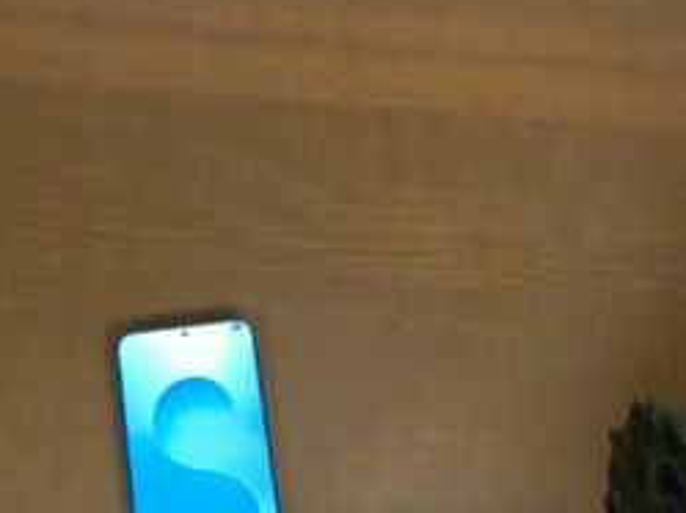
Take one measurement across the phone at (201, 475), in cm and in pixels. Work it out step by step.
True size ≈ 7.4 cm
Edges: (131, 482), (273, 468)
Size in pixels = √((273 − 131)² + (482 − 468)²) = 143 px
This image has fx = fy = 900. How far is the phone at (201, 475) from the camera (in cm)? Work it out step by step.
Depth = focal length × true size ÷ size in pixels = 900 × 7.4 ÷ 143 = 46.6 cm
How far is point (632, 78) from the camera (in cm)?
56.8
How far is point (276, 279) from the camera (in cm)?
50.0
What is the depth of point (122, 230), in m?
0.496
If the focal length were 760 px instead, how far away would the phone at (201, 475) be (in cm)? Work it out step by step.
Depth = focal length × true size ÷ size in pixels = 760 × 7.4 ÷ 143 = 39.3 cm
